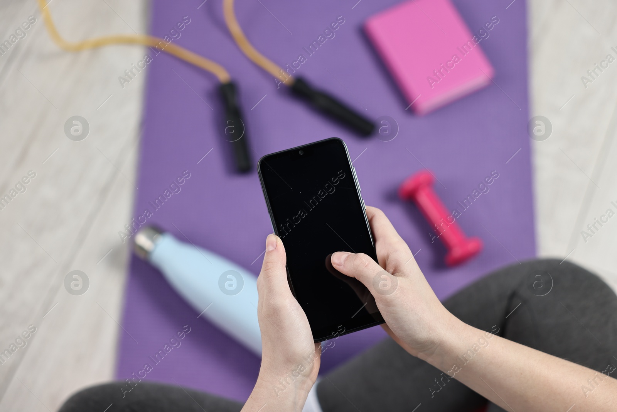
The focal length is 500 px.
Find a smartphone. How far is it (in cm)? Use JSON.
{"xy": [320, 232], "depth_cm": 43.3}
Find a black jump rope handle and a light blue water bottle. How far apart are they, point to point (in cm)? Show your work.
Black jump rope handle: at (235, 127), depth ~ 64.5 cm
Light blue water bottle: at (206, 283), depth ~ 57.3 cm
Gap across the image ~ 19.1 cm
Depth gap = 64.5 - 57.3 = 7.2 cm
Total distance = sqrt(gap across the image**2 + depth gap**2) = sqrt(19.1**2 + 7.2**2) = 20.4 cm
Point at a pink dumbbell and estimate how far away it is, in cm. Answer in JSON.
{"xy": [439, 219], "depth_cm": 60.6}
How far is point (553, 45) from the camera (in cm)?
69.4
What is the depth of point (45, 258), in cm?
65.0
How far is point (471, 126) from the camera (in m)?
0.659
